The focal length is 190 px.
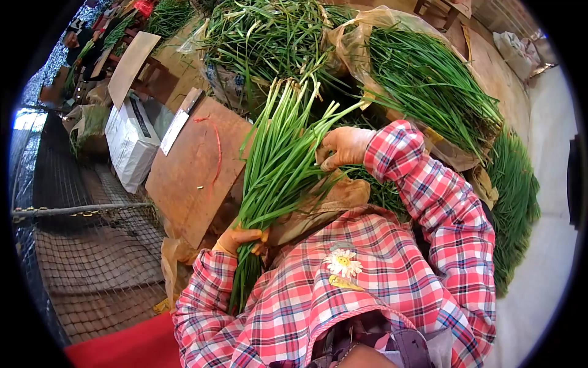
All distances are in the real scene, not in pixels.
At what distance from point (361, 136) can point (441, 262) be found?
0.706ft

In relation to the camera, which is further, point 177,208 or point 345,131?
point 177,208

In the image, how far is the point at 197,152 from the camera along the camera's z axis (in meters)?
0.54

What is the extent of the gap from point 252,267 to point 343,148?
0.906ft

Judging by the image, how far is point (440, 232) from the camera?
0.656 ft

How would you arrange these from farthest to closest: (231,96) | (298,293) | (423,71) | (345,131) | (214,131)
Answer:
(231,96)
(214,131)
(423,71)
(345,131)
(298,293)

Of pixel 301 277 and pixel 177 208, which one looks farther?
pixel 177 208

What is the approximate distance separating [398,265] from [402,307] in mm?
72

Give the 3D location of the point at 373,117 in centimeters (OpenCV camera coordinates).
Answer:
(28.5, -24.2, 62.6)

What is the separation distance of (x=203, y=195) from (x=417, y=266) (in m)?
0.57

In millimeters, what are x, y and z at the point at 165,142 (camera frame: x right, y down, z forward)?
(-482, -149, 561)

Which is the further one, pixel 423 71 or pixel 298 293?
pixel 423 71

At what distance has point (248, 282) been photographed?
333 mm

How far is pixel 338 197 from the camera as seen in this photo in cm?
41.4

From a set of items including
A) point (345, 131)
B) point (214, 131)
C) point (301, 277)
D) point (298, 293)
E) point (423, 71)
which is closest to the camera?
point (298, 293)

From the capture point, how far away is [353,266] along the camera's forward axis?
0.744 ft

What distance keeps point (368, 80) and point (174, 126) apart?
2.151 ft

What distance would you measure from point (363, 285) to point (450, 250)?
0.13m

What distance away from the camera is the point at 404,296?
0.545 ft

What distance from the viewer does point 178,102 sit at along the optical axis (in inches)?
35.09

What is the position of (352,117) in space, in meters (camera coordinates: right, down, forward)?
(0.207, -0.240, 0.635)

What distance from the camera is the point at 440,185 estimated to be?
0.20 meters

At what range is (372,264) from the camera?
0.775 feet
